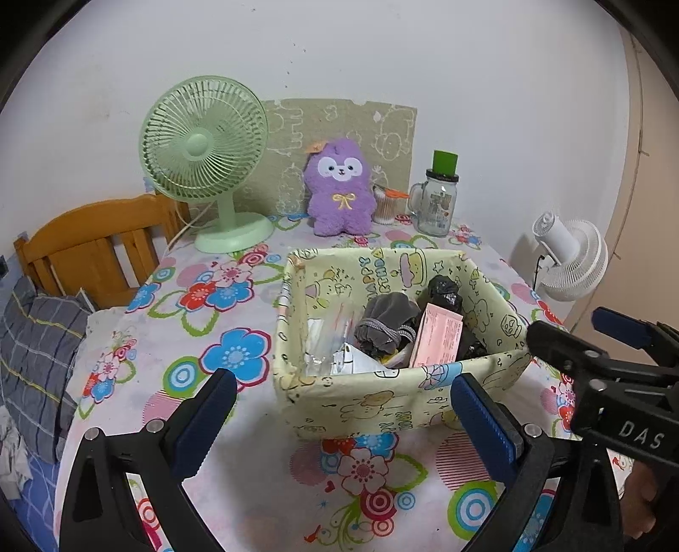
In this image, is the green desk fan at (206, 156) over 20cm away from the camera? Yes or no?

yes

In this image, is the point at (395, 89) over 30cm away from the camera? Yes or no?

yes

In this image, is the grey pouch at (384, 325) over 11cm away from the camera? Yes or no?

yes

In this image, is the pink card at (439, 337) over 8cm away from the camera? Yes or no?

yes

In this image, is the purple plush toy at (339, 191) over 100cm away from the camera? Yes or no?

no

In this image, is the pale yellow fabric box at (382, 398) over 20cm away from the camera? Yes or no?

no

